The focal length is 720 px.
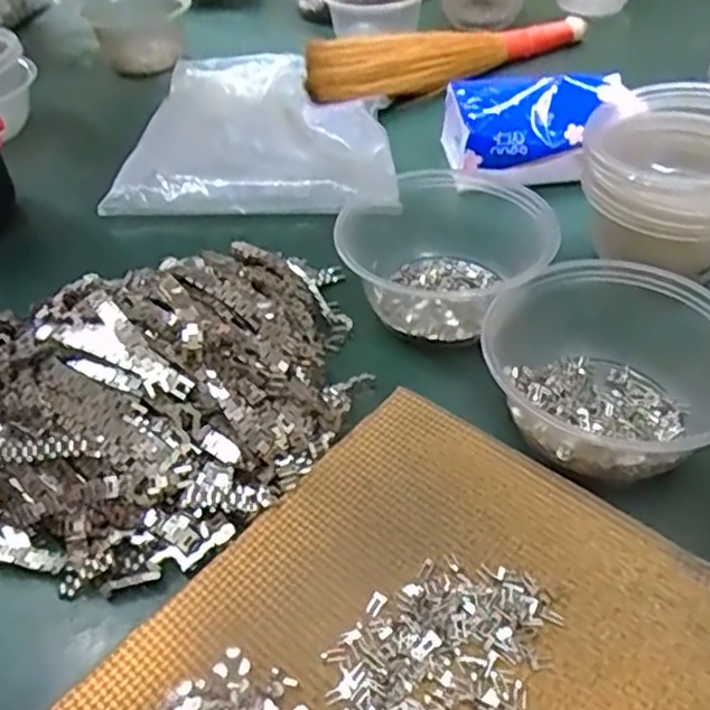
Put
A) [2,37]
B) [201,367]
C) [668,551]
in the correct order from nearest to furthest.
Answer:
[668,551] < [201,367] < [2,37]

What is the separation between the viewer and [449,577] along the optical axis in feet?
1.082

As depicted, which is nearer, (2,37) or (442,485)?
(442,485)

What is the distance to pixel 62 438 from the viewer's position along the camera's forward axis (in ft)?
1.187

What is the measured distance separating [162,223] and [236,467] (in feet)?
0.886

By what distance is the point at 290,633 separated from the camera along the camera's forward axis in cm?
31.9

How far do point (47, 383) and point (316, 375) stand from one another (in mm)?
147

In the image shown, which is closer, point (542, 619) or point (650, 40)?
point (542, 619)

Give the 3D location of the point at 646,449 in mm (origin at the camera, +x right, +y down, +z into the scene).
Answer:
(141, 46, 346)

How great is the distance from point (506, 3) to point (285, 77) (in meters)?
0.286

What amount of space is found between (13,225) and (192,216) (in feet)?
0.471

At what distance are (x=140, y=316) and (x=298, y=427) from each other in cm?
10.3

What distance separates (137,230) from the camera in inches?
22.28

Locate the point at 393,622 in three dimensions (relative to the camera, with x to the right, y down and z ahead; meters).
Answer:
(0.017, 0.117, 0.315)

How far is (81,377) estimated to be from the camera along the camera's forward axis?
0.367m

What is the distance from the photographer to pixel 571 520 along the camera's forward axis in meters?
0.354

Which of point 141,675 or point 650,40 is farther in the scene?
point 650,40

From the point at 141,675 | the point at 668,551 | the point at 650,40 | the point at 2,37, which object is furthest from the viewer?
the point at 650,40

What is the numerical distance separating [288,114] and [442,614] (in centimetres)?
46.2

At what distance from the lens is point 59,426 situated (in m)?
0.366

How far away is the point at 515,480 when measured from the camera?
0.372m

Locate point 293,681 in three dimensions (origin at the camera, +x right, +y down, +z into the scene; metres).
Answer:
(-0.026, 0.137, 0.301)

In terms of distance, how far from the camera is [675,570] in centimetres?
33.3
